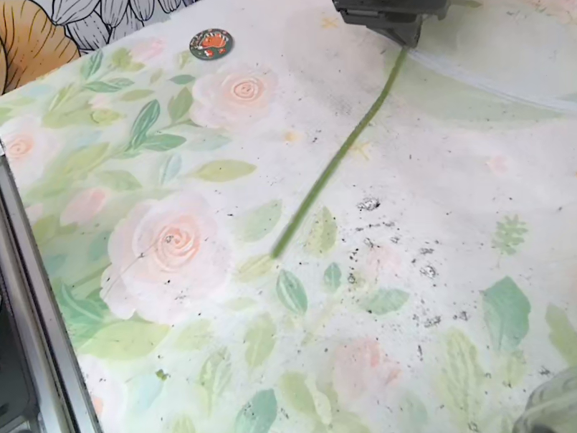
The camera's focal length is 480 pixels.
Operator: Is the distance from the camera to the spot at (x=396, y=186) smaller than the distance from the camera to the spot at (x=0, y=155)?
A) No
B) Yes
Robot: B
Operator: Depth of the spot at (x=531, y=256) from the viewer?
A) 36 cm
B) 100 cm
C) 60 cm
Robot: A
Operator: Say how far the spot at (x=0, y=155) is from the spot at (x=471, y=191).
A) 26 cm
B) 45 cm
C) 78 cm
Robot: B
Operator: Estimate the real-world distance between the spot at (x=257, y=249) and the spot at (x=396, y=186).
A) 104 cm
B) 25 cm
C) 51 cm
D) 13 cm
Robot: D
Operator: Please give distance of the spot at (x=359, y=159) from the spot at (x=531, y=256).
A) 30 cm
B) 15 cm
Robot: B
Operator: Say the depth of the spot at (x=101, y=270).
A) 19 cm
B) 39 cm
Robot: B
